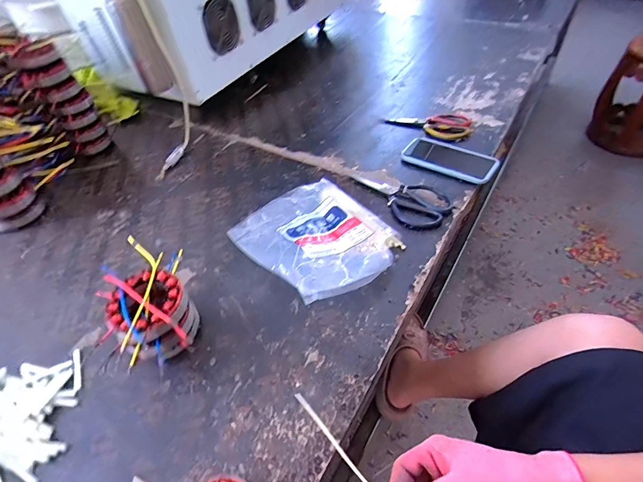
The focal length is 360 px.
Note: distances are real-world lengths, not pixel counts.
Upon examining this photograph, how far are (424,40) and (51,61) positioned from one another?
1.27 meters

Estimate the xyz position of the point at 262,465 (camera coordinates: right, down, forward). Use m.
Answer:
(-0.061, 0.234, 0.373)

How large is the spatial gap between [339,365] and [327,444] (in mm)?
87

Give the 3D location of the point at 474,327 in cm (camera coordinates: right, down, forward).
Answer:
(44.1, 25.0, 103.7)

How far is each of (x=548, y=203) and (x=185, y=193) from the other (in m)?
1.22

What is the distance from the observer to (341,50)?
47.01 inches

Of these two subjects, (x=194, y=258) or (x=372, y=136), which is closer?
(x=194, y=258)

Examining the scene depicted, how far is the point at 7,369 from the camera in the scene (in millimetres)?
464

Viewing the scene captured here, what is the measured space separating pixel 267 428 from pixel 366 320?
0.580 ft

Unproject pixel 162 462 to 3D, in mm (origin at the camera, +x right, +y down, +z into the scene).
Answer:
(-170, 236, 382)

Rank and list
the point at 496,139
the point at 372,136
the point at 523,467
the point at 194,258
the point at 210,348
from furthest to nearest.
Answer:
the point at 372,136 > the point at 496,139 > the point at 194,258 > the point at 210,348 > the point at 523,467

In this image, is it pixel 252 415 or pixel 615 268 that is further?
pixel 615 268

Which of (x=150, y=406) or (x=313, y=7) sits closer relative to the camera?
(x=150, y=406)

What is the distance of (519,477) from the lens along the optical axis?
0.29 m

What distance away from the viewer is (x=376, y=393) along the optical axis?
2.534ft

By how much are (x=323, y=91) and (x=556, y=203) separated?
0.92 meters

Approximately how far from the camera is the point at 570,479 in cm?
28.3

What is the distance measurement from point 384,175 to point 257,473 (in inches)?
20.23

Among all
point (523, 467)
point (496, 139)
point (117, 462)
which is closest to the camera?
point (523, 467)

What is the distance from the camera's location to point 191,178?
73.2cm

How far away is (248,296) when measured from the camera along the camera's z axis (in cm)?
52.3

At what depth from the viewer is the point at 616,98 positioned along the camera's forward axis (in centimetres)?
142.8

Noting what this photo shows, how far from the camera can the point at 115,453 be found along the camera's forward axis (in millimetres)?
391
